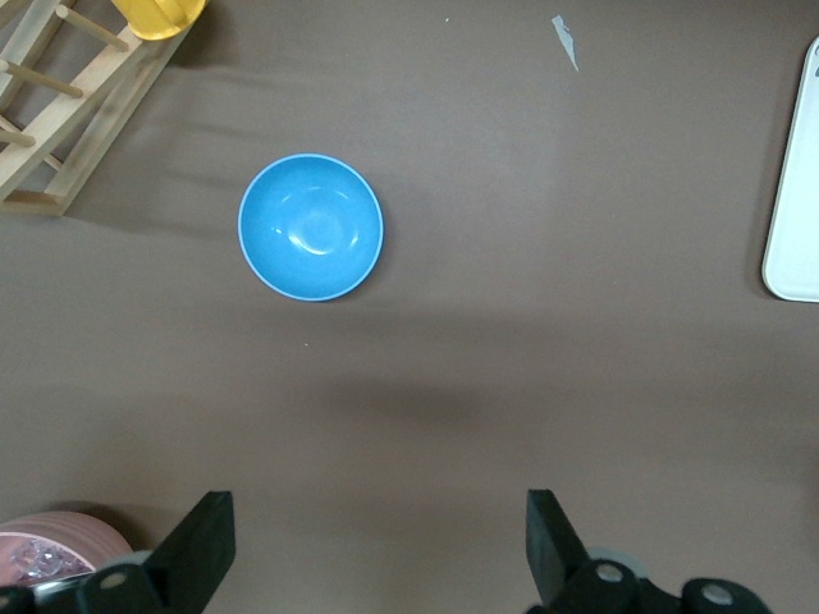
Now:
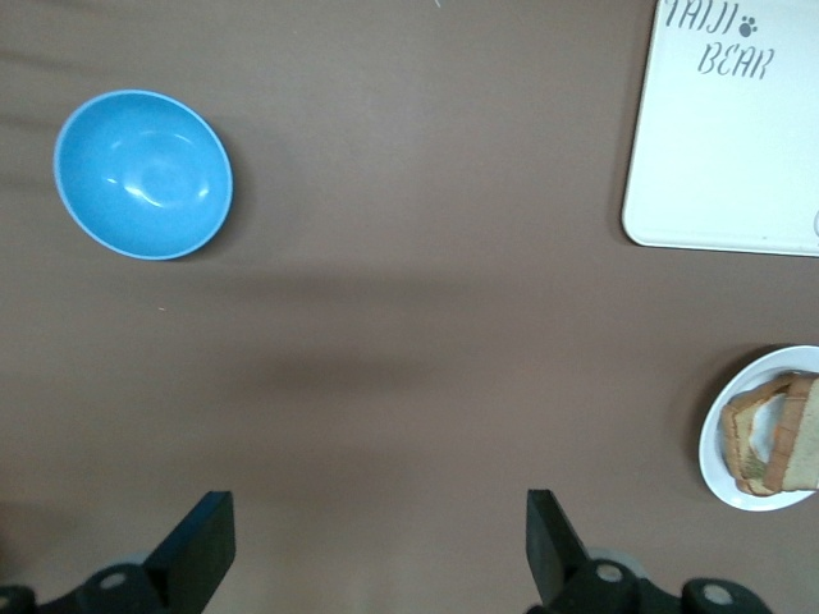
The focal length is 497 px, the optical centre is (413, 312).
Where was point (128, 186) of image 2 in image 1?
[291, 235]
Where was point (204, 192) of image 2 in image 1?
[354, 241]
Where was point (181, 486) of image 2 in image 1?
[310, 510]
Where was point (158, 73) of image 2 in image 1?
[322, 138]
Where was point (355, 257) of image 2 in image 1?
[485, 303]
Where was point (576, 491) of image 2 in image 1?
[705, 557]
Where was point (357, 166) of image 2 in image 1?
[492, 218]
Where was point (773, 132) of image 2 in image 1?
out of view
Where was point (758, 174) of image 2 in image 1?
out of view
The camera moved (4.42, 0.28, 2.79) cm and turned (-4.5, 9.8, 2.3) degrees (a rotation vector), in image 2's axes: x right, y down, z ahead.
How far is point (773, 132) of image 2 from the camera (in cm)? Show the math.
Match in image 1: out of view, so can't triangulate
Depth by eye ≈ 53.2 cm
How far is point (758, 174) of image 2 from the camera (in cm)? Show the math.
Match in image 1: out of view, so can't triangulate
Depth by eye ≈ 54.2 cm
